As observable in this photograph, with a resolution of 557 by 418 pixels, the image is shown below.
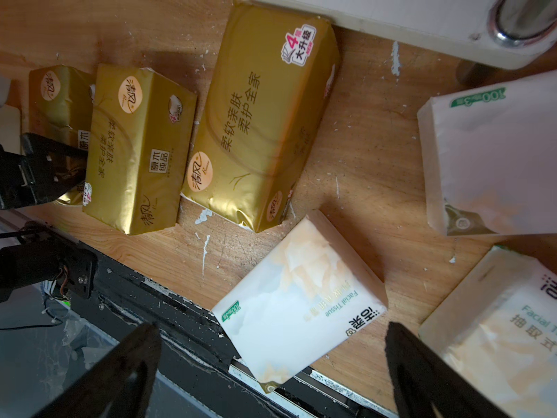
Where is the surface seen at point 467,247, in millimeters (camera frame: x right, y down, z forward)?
(157, 30, 196)

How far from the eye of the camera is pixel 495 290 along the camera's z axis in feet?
0.515

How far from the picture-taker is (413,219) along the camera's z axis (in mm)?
209

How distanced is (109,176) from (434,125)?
301mm

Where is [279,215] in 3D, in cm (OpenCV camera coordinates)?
(0.0, 0.5, 22.6)

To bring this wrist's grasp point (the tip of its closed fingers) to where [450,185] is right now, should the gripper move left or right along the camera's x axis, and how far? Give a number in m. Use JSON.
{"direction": "right", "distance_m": 0.112}

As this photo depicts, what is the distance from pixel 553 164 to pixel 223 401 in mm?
377

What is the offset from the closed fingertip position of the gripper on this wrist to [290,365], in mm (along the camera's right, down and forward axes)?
(10, 76, 107)

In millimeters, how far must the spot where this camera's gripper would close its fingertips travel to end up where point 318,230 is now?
104

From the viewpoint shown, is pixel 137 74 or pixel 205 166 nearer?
pixel 205 166

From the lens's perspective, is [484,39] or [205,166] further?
[205,166]

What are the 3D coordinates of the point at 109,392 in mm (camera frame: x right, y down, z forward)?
(-49, 49, 68)

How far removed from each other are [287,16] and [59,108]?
0.927 ft

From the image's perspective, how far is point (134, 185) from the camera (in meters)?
0.238

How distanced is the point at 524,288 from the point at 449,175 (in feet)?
0.248

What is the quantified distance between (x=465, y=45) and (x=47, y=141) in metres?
0.378

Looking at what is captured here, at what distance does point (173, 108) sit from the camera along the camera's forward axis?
0.252m

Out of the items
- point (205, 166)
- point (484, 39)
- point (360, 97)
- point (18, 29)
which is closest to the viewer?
point (484, 39)

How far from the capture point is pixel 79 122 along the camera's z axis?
275 mm

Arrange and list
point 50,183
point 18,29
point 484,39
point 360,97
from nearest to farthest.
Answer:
point 484,39
point 360,97
point 50,183
point 18,29

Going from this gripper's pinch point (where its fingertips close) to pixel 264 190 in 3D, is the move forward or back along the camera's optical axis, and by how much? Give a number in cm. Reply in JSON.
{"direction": "forward", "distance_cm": 8.9}

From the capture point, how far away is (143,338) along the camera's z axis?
8.4cm

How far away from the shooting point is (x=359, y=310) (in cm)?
17.8

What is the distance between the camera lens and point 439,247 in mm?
203

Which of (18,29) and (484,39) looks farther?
(18,29)

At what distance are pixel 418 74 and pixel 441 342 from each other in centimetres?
20.0

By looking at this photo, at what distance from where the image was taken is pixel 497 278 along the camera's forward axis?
0.163 meters
